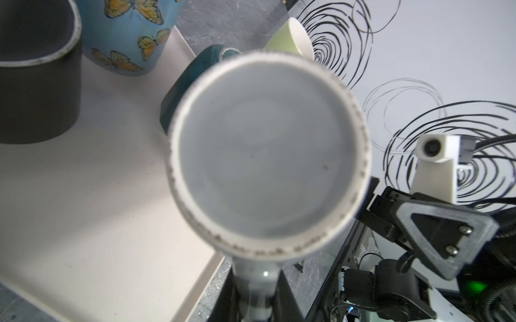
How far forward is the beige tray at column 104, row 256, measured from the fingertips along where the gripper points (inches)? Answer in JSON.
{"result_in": 2.0}
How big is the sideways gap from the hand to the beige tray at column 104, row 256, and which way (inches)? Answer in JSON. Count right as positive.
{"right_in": -5.3}
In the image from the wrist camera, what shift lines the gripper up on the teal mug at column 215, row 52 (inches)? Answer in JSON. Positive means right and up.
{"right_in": -1.3, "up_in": 3.9}
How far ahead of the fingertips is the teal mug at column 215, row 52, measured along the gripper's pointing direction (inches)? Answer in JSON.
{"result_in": 5.0}
